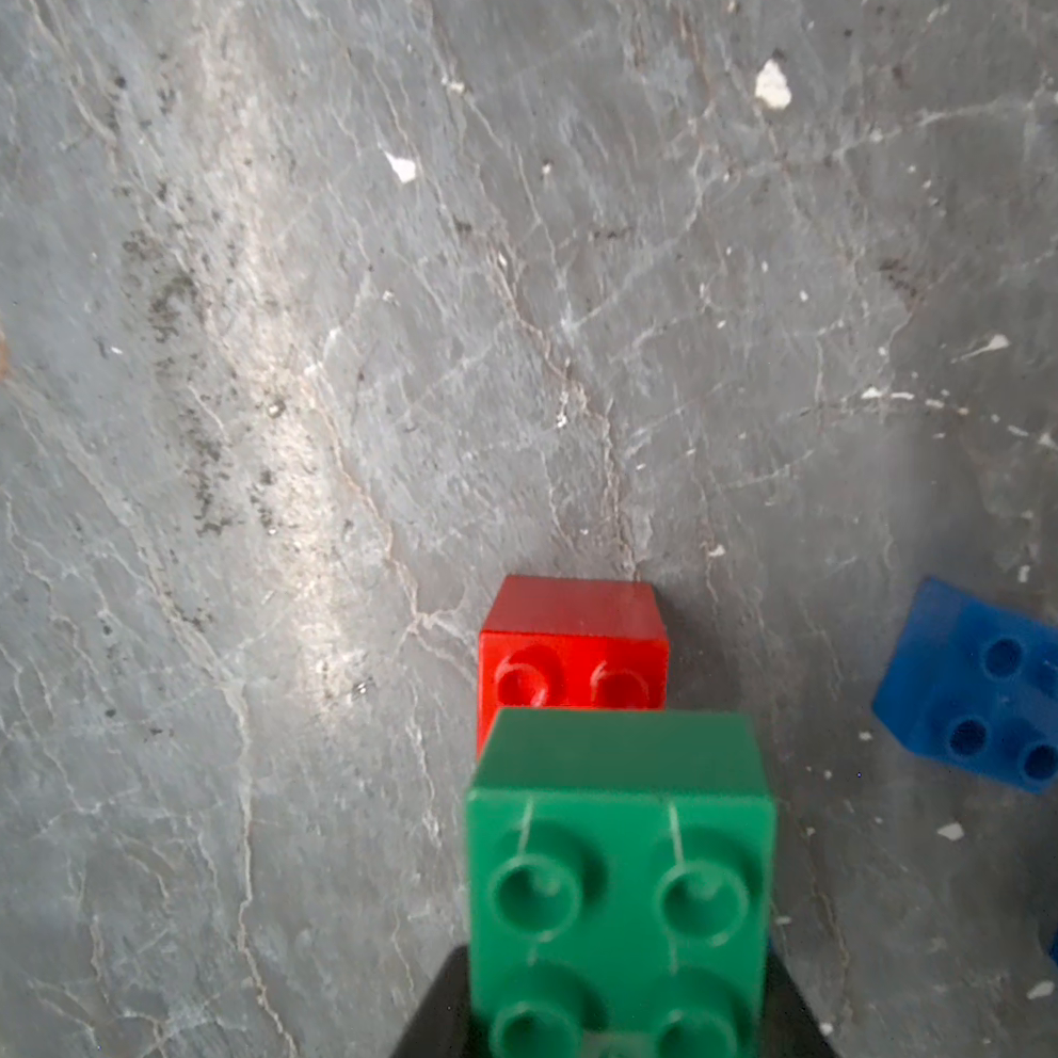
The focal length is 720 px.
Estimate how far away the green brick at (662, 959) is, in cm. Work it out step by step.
Physical span ~ 2.8 cm
Edge pixels: (470, 959), (767, 959)
Span in the image = 767 - 470 = 297 px
Depth = focal length * physical span / span in the image = 720 * 2.8 / 297 = 6.8 cm
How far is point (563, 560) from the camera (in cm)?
15.5
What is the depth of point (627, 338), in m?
0.146
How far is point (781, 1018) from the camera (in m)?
0.068
